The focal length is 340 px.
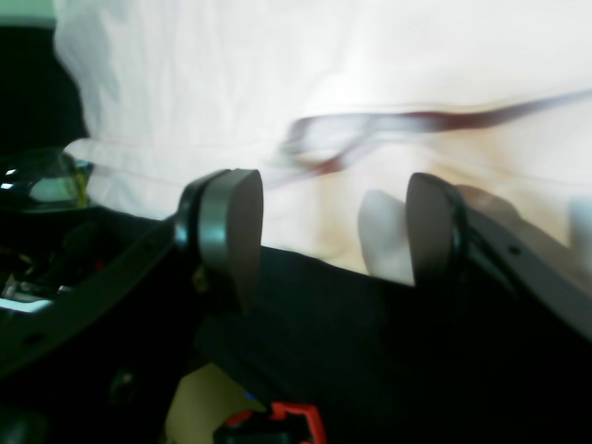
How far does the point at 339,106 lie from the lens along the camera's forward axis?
16.6 cm

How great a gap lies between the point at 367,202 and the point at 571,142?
8.5 centimetres

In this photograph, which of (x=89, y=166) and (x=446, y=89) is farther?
(x=89, y=166)

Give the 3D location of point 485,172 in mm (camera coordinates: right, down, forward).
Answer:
(71, -18, 120)

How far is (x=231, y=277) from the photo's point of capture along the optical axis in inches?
3.51

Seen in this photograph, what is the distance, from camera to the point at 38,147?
0.538m

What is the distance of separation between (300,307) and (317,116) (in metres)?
0.120

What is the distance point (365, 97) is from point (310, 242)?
8.8 centimetres

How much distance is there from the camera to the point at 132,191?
1.361ft

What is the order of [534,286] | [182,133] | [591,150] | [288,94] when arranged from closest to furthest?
[534,286] < [591,150] < [288,94] < [182,133]

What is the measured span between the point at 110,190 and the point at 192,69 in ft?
0.925

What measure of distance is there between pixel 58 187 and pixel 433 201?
62.1 centimetres

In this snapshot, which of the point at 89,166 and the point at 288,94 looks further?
the point at 89,166

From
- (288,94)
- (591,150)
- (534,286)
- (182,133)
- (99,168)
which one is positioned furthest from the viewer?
(99,168)

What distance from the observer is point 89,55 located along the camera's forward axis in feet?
1.428

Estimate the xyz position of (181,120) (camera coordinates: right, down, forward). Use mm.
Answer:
(-95, -85, 296)

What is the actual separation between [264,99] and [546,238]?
16.5 centimetres

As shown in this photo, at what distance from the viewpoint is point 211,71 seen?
0.246 metres

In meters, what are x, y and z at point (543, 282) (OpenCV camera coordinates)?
(0.049, 0.012, 0.061)

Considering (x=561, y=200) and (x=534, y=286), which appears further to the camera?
(x=561, y=200)

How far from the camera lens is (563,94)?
9.8 cm

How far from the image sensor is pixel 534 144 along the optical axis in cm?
10.6

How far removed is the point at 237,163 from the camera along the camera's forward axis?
9.58 inches
